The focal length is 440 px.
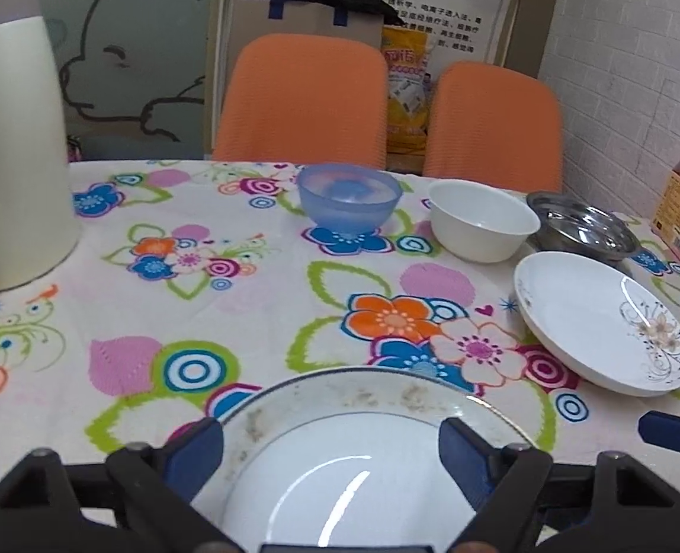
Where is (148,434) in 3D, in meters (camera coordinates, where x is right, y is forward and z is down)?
(-0.107, 0.218, 0.085)

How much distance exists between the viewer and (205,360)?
27.2 centimetres

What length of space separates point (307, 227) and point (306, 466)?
0.887ft

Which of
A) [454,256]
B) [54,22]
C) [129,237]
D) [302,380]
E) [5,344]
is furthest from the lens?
[54,22]

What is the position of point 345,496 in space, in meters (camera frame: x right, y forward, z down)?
(0.002, 0.194, 0.106)

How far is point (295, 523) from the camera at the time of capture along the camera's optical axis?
0.177 meters

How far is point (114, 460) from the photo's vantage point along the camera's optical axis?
8.6 centimetres

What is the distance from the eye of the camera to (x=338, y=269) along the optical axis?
378 millimetres

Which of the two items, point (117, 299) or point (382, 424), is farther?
point (117, 299)

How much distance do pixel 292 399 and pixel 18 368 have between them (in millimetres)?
194

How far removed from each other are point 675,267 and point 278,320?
0.579 meters

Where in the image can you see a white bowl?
(483, 220)

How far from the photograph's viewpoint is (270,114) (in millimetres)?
936

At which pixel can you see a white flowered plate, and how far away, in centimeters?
(601, 327), 36.0 centimeters

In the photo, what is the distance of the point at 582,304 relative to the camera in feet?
1.272

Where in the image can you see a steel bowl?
(583,229)

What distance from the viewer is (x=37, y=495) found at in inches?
2.82

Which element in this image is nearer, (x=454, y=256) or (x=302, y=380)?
(x=302, y=380)

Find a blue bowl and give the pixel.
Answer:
[349,200]

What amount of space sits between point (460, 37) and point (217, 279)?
54.09 inches

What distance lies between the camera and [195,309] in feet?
1.022
